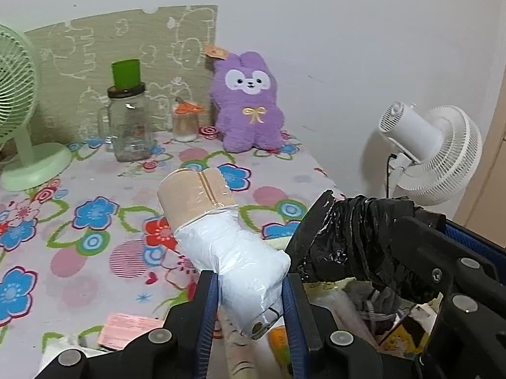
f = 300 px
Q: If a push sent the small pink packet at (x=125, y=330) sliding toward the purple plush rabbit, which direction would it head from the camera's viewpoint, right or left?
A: right
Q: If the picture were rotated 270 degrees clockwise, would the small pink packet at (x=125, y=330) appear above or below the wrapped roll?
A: below
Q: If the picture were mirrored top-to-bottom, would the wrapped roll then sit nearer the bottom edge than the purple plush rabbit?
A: no
